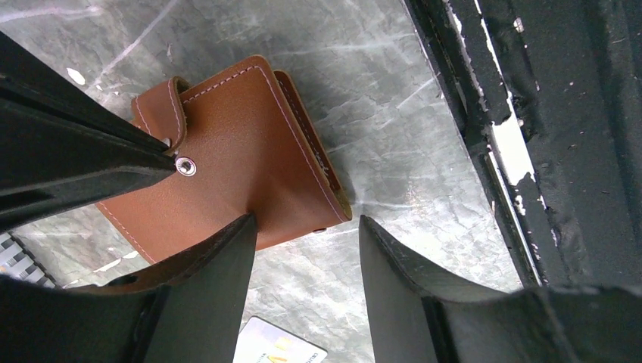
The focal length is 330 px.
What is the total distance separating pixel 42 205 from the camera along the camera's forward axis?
0.299 ft

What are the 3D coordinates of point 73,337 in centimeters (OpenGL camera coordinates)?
(-3.4, -2.1, -4.4)

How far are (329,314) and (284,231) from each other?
0.237 feet

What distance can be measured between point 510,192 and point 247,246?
115mm

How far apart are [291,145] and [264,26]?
0.05 meters

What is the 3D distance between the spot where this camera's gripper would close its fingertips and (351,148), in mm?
39

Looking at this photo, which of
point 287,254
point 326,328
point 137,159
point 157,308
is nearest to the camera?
point 157,308

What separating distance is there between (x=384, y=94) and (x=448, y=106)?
0.086ft

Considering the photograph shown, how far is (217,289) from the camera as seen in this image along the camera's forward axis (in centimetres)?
9.4

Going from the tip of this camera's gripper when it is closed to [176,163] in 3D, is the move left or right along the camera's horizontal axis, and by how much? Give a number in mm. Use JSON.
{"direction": "left", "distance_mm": 54}

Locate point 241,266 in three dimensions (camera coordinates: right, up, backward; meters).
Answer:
(-0.029, -0.031, -0.120)

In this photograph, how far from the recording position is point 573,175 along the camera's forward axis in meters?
0.14

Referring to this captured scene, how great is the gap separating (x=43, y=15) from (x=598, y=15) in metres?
0.21

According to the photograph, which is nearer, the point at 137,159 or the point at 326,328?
the point at 137,159

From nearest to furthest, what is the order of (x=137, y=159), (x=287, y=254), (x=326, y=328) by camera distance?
1. (x=137, y=159)
2. (x=287, y=254)
3. (x=326, y=328)

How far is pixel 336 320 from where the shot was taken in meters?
0.19

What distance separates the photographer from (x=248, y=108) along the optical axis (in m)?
0.12

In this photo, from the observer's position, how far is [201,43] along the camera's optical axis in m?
0.13

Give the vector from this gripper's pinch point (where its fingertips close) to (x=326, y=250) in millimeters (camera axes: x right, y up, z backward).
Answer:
(9, -17, -20)

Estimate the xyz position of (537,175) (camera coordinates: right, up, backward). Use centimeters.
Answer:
(9.2, 0.4, -13.7)

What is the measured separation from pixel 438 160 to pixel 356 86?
48 mm

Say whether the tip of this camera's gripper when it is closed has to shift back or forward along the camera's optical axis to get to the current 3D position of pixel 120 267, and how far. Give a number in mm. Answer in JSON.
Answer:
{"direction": "forward", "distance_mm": 43}

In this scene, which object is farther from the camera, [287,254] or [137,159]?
[287,254]

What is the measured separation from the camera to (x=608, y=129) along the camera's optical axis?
0.411 feet

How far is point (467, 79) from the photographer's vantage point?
4.89 inches

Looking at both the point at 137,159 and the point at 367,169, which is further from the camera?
the point at 367,169

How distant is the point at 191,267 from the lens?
0.09m
